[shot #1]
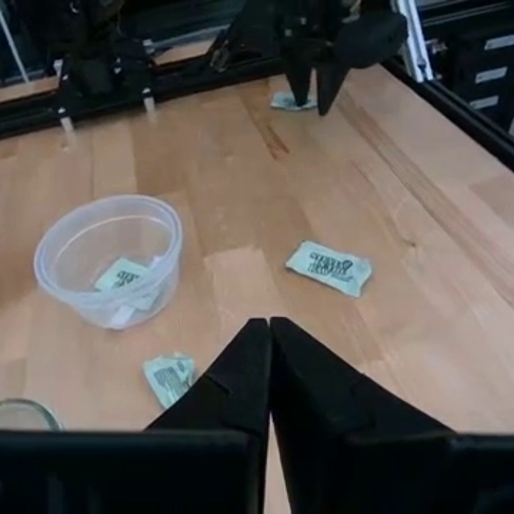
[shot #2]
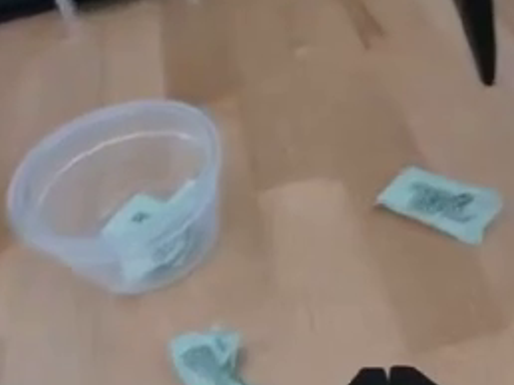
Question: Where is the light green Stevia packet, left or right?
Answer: right

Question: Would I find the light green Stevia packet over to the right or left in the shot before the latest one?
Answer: right

